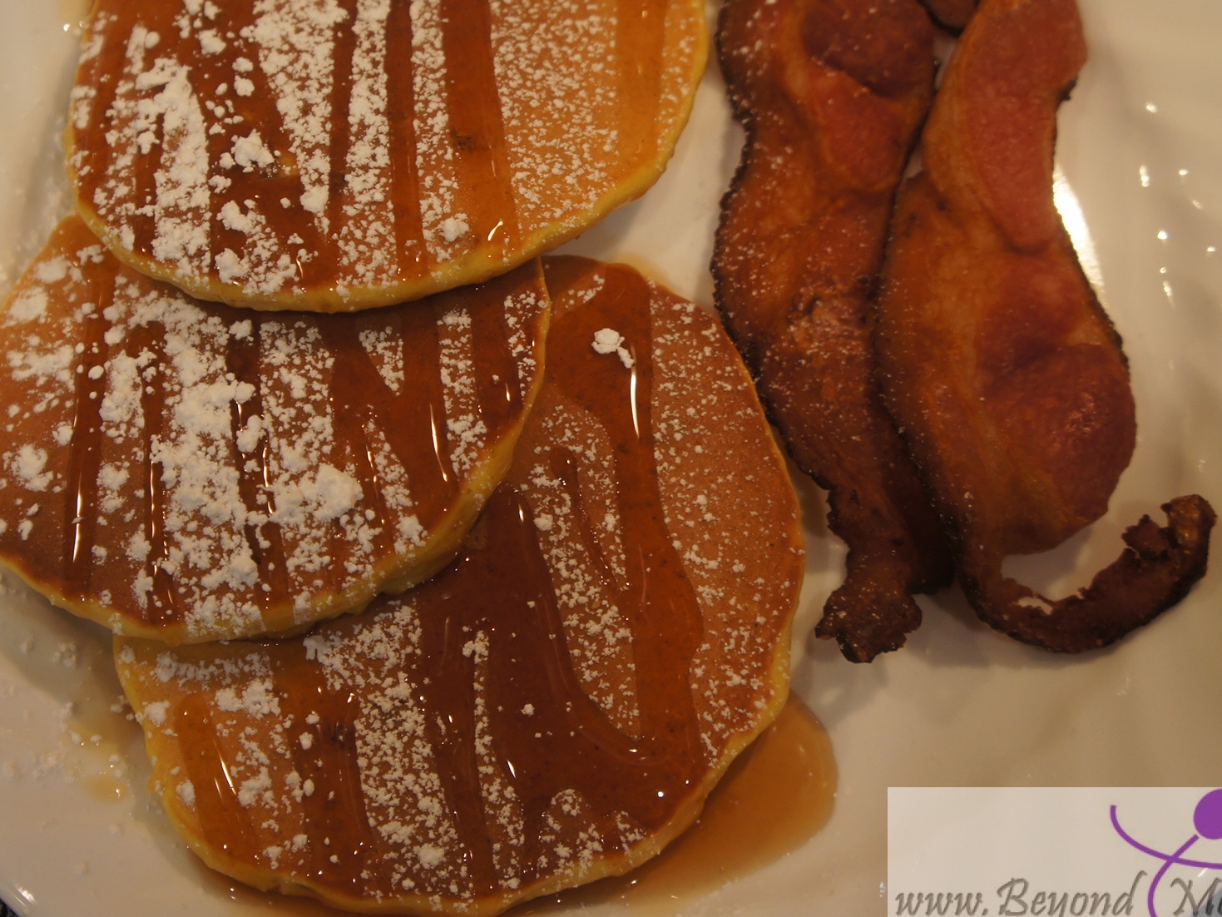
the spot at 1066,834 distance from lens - 180 millimeters
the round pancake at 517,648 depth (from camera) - 184 millimeters
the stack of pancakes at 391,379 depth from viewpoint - 185 millimeters
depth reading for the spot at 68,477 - 185 millimeters
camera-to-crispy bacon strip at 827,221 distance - 205 millimeters
